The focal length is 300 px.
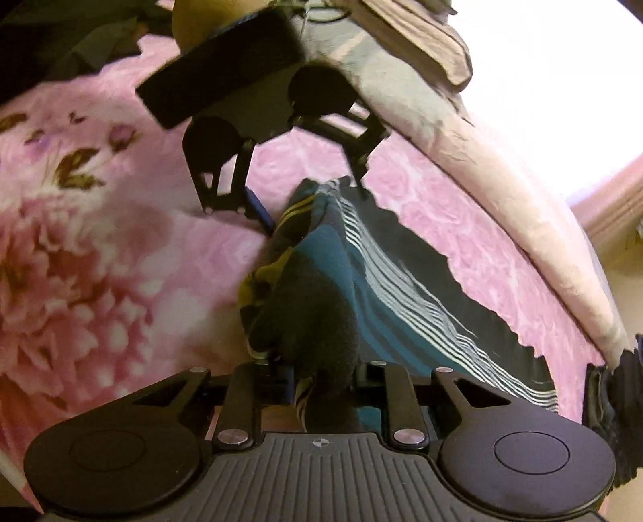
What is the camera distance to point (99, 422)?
52 mm

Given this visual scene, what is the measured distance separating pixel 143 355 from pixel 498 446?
16.2 cm

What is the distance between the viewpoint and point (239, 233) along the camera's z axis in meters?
0.207

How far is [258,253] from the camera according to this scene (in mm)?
207

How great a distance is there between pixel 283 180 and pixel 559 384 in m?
0.532

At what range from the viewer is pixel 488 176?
0.494 m

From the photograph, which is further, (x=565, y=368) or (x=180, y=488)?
(x=565, y=368)

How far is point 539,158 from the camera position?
4.317 ft

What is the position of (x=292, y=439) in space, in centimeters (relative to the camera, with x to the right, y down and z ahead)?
(-0.6, 3.5, 5.8)

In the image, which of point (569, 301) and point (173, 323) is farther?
point (569, 301)

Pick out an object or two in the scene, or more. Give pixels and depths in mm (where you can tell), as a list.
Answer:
- pink floral bedspread (101, 241): 154 mm
- striped dark garment (378, 273)

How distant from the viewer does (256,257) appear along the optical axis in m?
0.205

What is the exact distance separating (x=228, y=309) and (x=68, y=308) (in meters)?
0.101

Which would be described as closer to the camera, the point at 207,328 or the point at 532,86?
the point at 207,328

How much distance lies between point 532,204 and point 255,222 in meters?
0.590

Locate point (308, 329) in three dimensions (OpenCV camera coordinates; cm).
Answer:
(-0.4, 1.7, 10.0)

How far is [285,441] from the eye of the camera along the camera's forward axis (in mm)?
57

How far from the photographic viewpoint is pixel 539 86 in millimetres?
1081
